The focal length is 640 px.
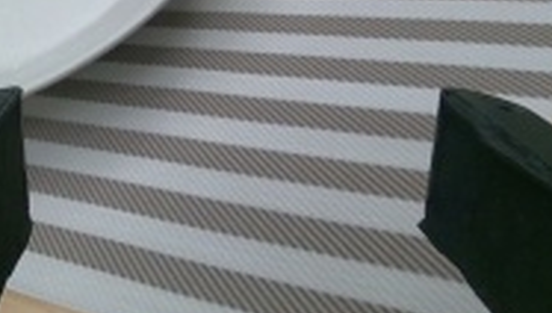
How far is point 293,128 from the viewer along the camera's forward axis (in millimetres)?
227

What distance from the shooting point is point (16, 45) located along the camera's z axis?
29.1 cm

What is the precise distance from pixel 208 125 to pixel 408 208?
77 mm

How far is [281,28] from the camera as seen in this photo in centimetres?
25.8

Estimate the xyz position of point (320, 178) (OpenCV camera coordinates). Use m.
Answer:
(0.013, 0.007, 0.213)

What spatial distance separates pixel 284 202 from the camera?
210 mm

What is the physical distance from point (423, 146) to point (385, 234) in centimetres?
3.4

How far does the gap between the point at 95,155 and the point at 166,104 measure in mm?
33

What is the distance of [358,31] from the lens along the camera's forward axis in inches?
9.79

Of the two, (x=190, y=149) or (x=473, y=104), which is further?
(x=190, y=149)

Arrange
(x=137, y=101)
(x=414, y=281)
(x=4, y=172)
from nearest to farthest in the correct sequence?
(x=4, y=172)
(x=414, y=281)
(x=137, y=101)

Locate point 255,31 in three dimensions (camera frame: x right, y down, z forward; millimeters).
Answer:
(-9, -51, 261)

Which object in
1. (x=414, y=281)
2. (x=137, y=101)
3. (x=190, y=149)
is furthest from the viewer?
(x=137, y=101)

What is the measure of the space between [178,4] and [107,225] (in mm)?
114

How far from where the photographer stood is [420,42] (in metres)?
0.24

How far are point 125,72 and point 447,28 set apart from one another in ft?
0.42

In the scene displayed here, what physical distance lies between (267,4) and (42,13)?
0.12 metres

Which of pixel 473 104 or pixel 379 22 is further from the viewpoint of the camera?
pixel 379 22

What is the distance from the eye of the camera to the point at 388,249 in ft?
0.64

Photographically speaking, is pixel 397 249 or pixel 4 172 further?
pixel 397 249

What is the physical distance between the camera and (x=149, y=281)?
0.20 meters

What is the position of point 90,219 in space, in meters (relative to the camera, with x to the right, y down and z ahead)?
(-0.065, 0.022, 0.221)

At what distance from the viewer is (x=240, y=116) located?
0.23m
